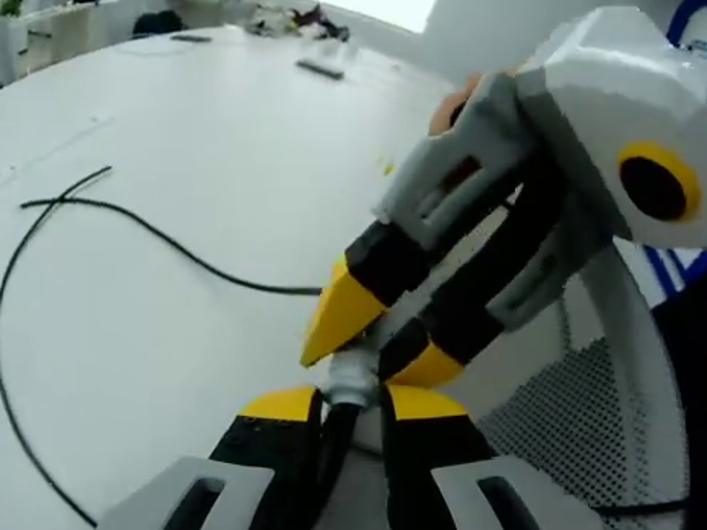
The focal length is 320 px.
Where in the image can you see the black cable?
[332,453]

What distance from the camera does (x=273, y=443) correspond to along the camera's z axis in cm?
7.3

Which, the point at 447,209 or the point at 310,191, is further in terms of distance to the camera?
the point at 310,191

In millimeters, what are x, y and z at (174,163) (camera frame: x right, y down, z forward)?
(-270, -148, 414)

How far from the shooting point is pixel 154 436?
200 mm

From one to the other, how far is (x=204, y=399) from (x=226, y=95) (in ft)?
2.123

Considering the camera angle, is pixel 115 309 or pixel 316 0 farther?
pixel 316 0

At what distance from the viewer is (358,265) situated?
104 millimetres

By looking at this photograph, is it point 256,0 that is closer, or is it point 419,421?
point 419,421

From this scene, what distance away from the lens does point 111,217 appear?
31.7 cm

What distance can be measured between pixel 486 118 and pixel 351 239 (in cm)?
34.4

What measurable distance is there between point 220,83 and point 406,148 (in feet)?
1.618

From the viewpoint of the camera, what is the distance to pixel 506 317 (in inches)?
4.43

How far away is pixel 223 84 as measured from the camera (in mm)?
661

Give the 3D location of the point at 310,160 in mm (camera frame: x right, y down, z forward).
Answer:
(-74, -178, 527)

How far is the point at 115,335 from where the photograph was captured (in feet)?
0.780

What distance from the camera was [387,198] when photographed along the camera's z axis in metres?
0.098

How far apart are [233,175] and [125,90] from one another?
444mm

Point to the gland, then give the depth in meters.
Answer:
(348,378), 0.114 meters
